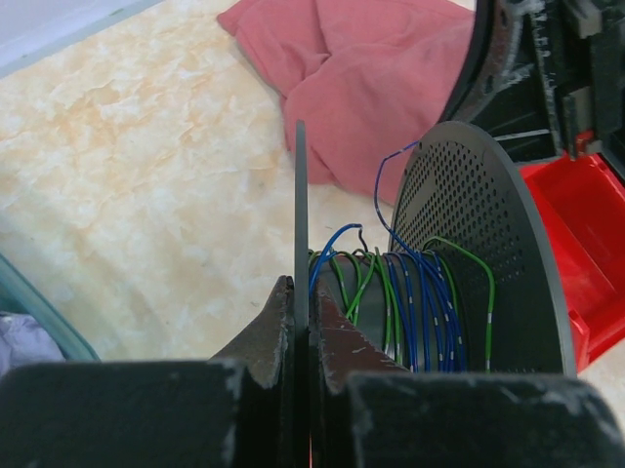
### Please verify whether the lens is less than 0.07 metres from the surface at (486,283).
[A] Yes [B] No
B

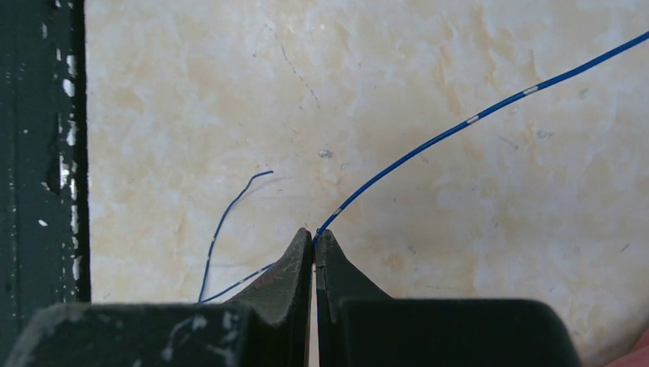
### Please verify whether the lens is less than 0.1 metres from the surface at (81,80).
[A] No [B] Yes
A

